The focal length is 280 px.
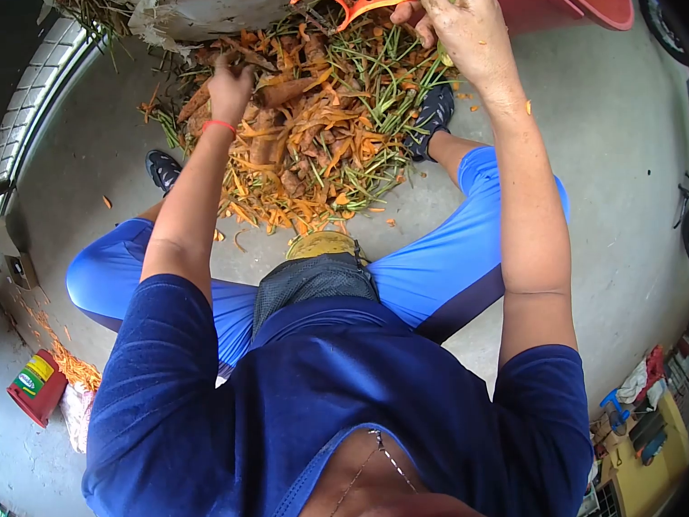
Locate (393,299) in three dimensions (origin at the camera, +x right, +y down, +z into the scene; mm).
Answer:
(75, 62, 419)

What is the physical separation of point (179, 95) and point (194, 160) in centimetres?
51.2

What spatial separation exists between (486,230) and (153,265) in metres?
0.38

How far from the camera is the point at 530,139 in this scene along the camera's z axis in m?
0.17

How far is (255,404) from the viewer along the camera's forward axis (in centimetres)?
17.1

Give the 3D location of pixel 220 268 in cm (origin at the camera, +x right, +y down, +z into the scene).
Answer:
(-40.3, 3.2, 84.5)

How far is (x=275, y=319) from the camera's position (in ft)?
1.25

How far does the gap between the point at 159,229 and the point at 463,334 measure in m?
1.16

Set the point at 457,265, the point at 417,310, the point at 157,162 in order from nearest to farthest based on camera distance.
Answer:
the point at 457,265
the point at 417,310
the point at 157,162

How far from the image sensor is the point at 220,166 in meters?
0.33

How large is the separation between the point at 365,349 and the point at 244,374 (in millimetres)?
110

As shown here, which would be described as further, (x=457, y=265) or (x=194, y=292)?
(x=457, y=265)

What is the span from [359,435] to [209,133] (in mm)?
387

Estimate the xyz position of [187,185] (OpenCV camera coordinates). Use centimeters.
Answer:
(-18.4, -8.8, 28.4)

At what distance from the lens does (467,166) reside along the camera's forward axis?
1.317ft

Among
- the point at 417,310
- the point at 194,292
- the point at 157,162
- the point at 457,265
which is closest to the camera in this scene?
the point at 194,292

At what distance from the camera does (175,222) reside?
26.5 centimetres

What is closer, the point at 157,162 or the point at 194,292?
the point at 194,292

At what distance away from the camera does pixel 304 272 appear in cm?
40.3

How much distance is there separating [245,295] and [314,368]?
280 mm

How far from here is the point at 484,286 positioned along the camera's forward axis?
1.132ft

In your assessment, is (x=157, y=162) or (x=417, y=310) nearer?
(x=417, y=310)

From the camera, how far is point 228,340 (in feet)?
1.27
